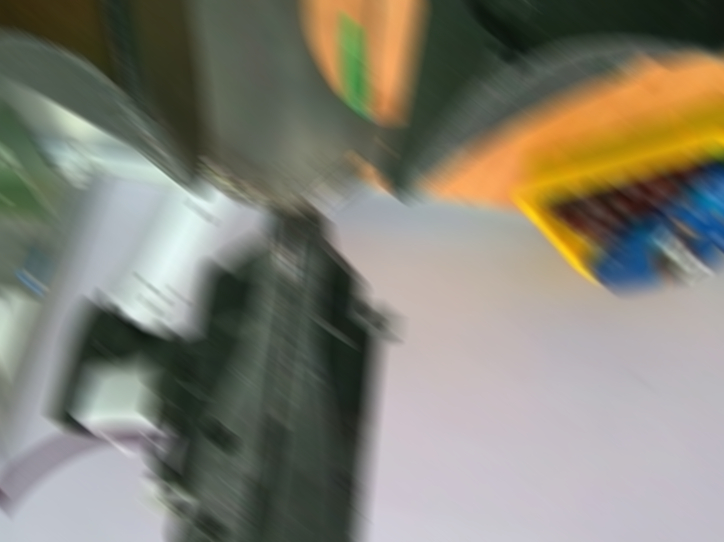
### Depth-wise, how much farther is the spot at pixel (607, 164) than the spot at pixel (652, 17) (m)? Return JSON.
{"answer_m": 0.642}

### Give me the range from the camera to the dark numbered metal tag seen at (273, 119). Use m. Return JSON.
{"answer_m": 0.147}

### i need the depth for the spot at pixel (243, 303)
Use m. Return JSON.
{"answer_m": 0.216}

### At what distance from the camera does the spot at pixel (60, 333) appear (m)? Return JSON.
{"answer_m": 0.746}

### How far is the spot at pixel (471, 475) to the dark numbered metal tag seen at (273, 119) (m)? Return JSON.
{"answer_m": 0.702}

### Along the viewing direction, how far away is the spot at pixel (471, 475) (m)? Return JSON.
{"answer_m": 0.763}

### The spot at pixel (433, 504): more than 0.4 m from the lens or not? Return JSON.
{"answer": true}

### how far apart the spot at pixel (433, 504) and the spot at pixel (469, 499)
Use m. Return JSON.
{"answer_m": 0.045}

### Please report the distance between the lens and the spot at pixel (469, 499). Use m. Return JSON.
{"answer_m": 0.750}

